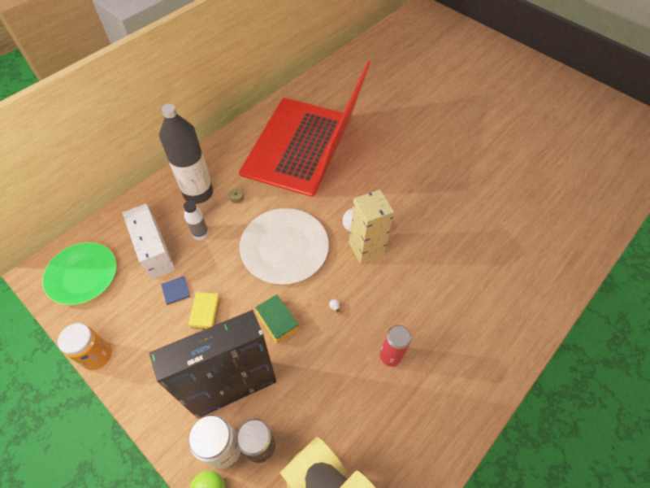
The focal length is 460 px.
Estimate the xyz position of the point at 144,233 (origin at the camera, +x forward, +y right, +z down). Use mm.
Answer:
(1140, -449, -25)

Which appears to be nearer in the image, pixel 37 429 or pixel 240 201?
pixel 240 201

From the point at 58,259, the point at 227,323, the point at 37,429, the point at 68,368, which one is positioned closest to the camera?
the point at 227,323

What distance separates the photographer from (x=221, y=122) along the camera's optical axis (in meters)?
1.524

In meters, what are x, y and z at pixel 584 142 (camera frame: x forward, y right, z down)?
(1.454, 0.823, -0.321)

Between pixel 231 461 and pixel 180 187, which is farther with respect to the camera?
pixel 180 187

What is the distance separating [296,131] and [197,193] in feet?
1.261

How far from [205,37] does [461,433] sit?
1.197 metres

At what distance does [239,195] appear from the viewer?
1297 millimetres

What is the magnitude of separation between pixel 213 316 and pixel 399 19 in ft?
4.504

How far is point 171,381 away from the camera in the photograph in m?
0.774

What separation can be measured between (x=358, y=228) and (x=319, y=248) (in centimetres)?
14.7

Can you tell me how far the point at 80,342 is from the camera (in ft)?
3.159

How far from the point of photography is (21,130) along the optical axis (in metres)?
1.042

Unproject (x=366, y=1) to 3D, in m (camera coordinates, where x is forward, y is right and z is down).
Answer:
(1.721, 0.154, -0.910)

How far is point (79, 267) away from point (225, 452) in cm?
65.4

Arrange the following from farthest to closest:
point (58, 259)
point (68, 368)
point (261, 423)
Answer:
point (68, 368) > point (58, 259) > point (261, 423)

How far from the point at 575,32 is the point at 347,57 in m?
0.780

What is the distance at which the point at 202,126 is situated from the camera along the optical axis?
4.822 ft

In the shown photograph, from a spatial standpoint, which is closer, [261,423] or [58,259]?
[261,423]

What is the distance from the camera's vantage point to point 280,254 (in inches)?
47.91

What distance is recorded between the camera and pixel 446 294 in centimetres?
116.9

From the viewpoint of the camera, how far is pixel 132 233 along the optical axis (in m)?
1.141
